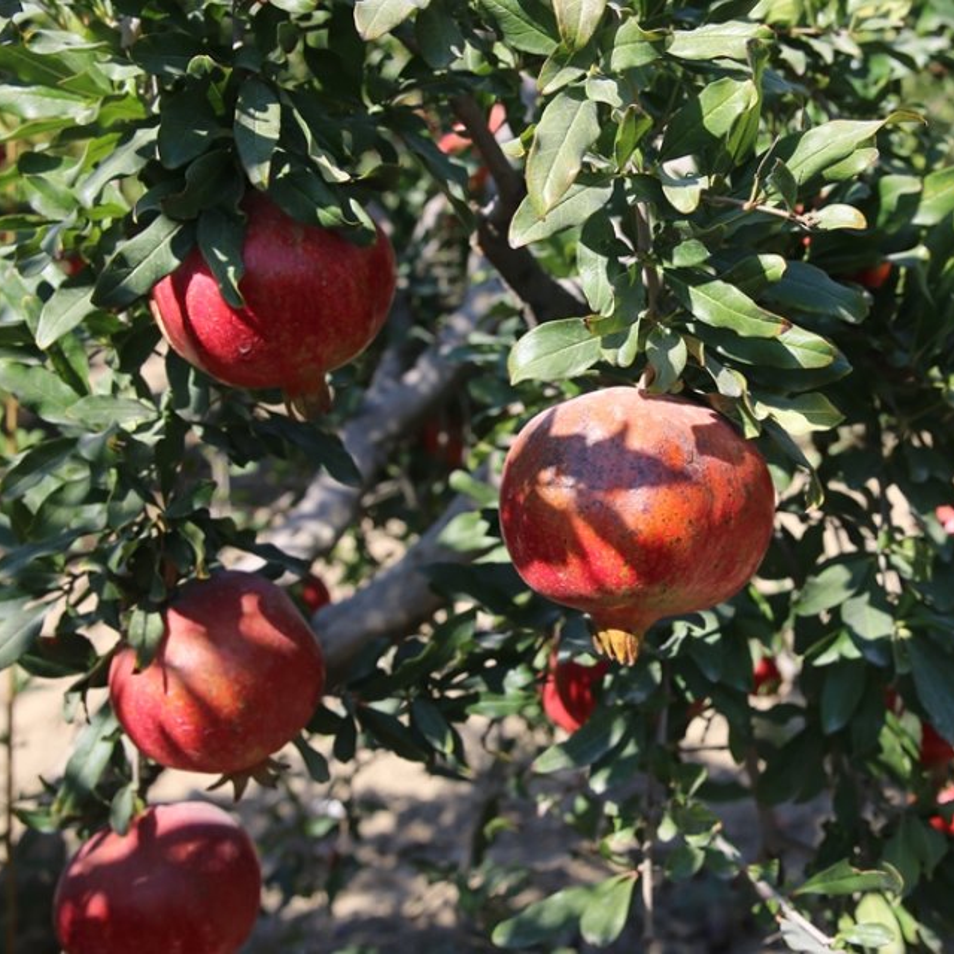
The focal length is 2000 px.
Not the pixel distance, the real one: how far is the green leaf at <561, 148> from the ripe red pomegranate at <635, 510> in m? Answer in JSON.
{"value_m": 0.124}
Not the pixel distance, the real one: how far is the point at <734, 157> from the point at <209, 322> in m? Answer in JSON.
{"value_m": 0.208}
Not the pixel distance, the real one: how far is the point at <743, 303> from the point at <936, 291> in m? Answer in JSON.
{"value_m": 0.242}
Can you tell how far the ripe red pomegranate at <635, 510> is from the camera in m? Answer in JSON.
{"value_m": 0.680}
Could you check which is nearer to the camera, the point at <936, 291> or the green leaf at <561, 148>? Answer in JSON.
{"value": "green leaf at <561, 148>"}
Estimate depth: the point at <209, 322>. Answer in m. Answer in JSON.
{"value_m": 0.753}
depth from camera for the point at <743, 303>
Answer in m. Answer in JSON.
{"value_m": 0.698}
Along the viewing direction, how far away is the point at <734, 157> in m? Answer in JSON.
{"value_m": 0.718}
